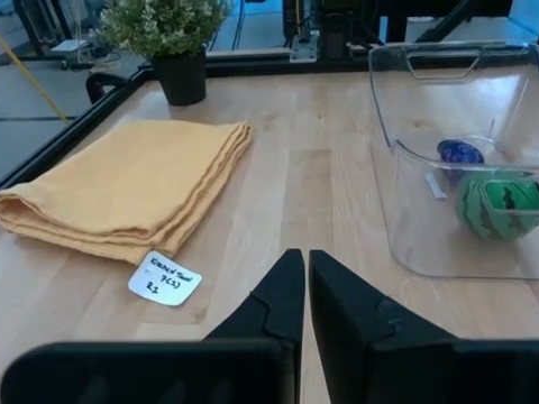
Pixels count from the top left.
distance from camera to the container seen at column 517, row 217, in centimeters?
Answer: 23.6 cm.
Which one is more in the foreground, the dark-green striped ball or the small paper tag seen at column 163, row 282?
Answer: The dark-green striped ball.
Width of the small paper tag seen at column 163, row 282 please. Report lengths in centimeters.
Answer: 3.3 cm.
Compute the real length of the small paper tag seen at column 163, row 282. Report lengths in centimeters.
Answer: 4.8 cm.
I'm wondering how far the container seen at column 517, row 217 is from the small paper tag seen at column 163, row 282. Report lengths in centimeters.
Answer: 26.0 cm.
